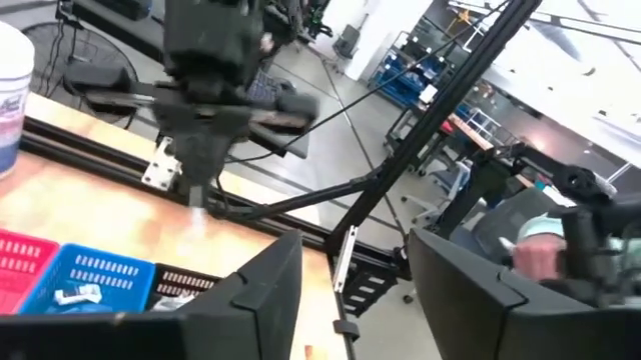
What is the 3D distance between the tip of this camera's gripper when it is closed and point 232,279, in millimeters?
49

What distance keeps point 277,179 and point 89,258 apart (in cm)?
217.7

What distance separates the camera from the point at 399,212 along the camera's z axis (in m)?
3.411

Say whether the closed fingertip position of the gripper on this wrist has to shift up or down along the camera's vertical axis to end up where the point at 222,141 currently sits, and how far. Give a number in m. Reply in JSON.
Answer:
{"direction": "up", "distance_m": 0.053}

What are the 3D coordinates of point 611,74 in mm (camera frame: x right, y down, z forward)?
(3745, -1413, 4168)

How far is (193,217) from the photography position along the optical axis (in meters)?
0.648

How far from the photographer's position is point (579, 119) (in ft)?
14.506

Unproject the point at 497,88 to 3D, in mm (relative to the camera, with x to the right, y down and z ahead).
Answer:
(2606, -1417, 4815)

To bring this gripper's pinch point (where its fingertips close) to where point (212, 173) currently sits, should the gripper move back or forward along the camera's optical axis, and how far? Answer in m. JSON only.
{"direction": "forward", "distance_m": 0.160}

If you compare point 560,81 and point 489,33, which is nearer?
point 489,33

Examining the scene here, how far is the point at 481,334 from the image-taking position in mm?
65

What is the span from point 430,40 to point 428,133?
512.6cm

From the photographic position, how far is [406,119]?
208.37 inches

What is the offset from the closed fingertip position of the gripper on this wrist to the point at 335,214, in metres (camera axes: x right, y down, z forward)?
(0.088, 0.238, 2.548)

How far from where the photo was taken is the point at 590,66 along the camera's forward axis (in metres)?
4.248

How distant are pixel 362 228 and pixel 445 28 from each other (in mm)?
3865

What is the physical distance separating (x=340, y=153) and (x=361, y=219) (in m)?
3.084

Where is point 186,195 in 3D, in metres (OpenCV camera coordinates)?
(-0.275, 0.025, 0.653)

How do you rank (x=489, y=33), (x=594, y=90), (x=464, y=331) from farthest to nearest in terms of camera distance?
(x=594, y=90), (x=489, y=33), (x=464, y=331)

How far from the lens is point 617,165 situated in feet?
13.698

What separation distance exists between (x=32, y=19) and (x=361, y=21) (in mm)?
4169

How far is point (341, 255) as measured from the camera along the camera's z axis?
0.754 meters

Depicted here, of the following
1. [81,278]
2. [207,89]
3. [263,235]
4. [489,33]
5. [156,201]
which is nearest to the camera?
[207,89]

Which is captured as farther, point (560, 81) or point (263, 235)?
point (560, 81)

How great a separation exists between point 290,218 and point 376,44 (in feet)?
16.964

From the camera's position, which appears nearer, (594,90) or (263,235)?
(263,235)

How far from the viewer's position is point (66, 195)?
1.733ft
